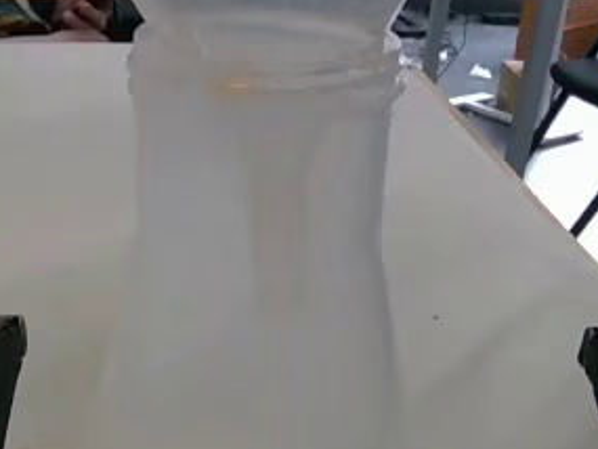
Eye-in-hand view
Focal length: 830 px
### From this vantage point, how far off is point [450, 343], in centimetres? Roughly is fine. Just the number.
31

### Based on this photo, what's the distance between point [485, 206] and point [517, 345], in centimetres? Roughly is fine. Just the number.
13

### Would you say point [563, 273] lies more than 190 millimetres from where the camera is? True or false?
true

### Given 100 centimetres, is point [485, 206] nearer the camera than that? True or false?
true

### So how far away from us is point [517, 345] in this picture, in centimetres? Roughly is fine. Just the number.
31

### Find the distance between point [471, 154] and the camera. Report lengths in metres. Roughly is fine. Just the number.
0.50

